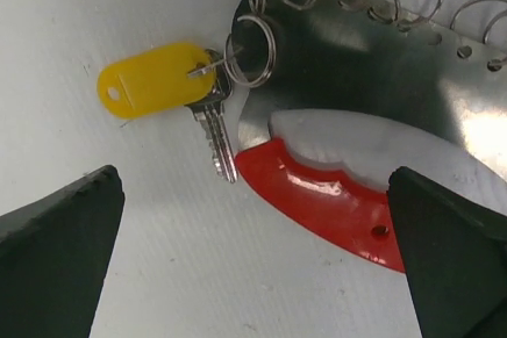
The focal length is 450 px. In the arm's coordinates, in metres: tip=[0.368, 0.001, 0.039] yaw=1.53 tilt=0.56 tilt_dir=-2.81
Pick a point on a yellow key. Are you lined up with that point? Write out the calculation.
Yellow key: at (150, 81)
Spot straight below the gripper: (266, 153)
Offset right in the image ≈ -0.043 m
Offset up in the image ≈ 0.025 m
Image right, in the arm's axes = (cos(yaw), sin(yaw)) = (cos(1.53), sin(1.53)) = (0.041, 0.999)
Image up, in the arm's axes = (-sin(yaw), cos(yaw)) = (-0.999, 0.041)
Move = offset right × image right + offset up × image up = -0.043 × (0.041, 0.999) + 0.025 × (-0.999, 0.041) = (-0.027, -0.042) m
Target = tip + move = (0.368, 0.001) + (-0.027, -0.042) = (0.341, -0.041) m
Length of the move = √((-0.027)² + (-0.042)²) = 0.050 m
Lined up (within 0.02 m)? 0.050 ≥ 0.02, so no
